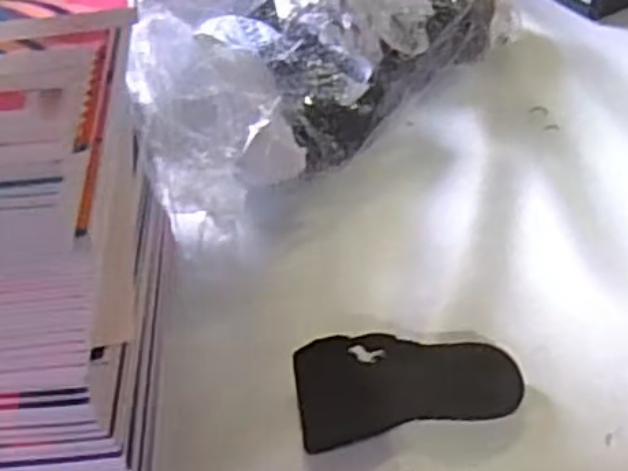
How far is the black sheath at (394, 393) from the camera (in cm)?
43.4
